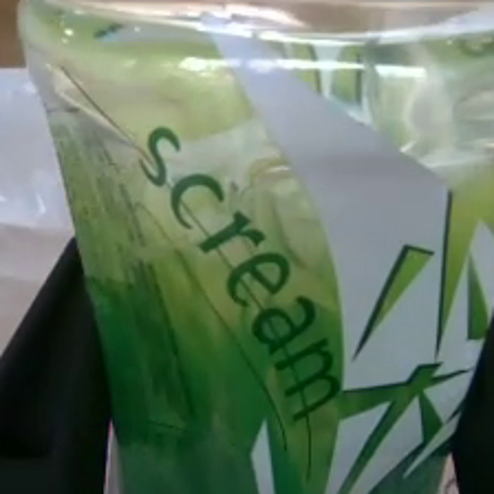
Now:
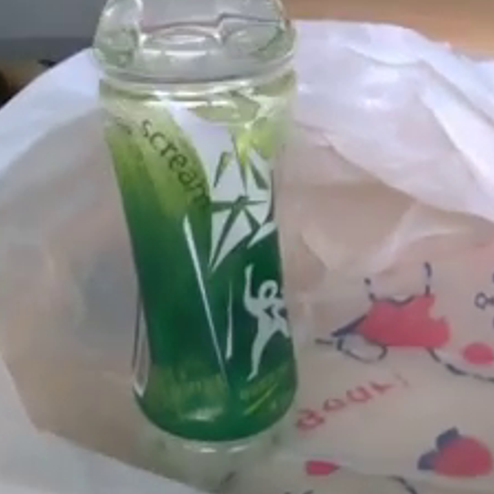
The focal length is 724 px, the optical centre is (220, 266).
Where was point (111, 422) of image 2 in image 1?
out of view
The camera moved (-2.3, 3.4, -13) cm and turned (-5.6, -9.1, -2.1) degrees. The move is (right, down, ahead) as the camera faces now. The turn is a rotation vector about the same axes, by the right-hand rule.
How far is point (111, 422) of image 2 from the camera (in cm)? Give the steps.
Same point in image 1: out of view, so can't triangulate
Estimated depth ≈ 28.6 cm
